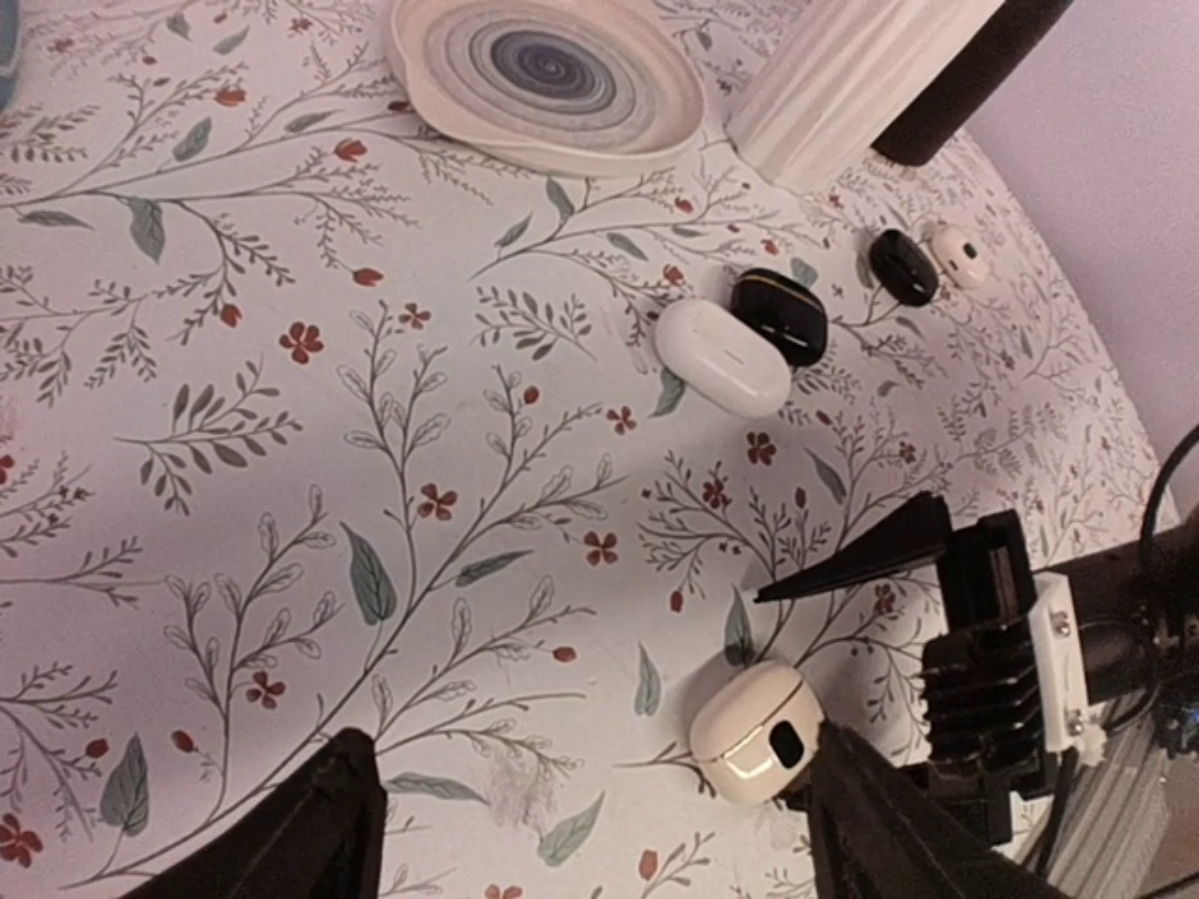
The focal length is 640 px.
(1) Viewed in portrait after an anticlockwise quarter-turn, does the tall white ribbed ceramic vase at pixel (x=855, y=60) lie toward the top or bottom?
Solution: top
(2) Discarding the one that sits higher in the picture, which of the plain white oval pod at pixel (x=731, y=364) or the tall white ribbed ceramic vase at pixel (x=855, y=60) is kept?
Solution: the plain white oval pod
